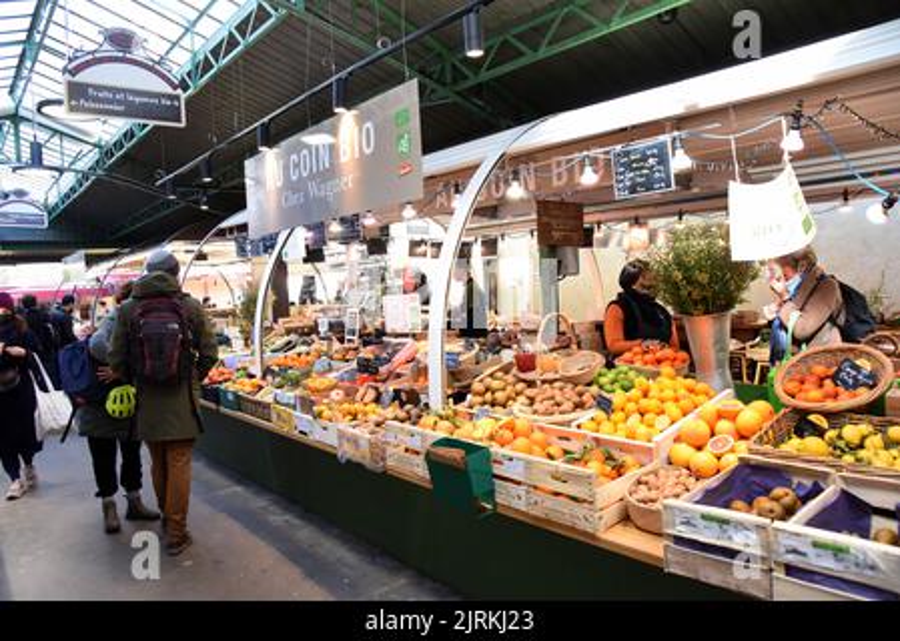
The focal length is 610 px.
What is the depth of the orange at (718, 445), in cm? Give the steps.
Edge pixels: (706, 446), (734, 446)
Actual size ≈ 10.8 cm
Apparent size = 734 - 706 = 28 px
Distance = focal length · actual size / apparent size = 610 · 10.8 / 28 = 235.3 cm
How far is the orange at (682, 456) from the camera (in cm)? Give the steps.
Edge pixels: (686, 444), (674, 465)
Actual size ≈ 9.8 cm
Apparent size = √((686 - 674)² + (465 - 444)²) = 24 px
Distance = focal length · actual size / apparent size = 610 · 9.8 / 24 = 249.1 cm
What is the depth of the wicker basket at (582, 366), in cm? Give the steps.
Edge pixels: (560, 365), (604, 365)
Actual size ≈ 26.4 cm
Apparent size = 604 - 560 = 44 px
Distance = focal length · actual size / apparent size = 610 · 26.4 / 44 = 366.0 cm
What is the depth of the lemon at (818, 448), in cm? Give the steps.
Edge pixels: (801, 447), (831, 448)
Actual size ≈ 10.7 cm
Apparent size = √((831 - 801)² + (448 - 447)²) = 30 px
Distance = focal length · actual size / apparent size = 610 · 10.7 / 30 = 217.6 cm
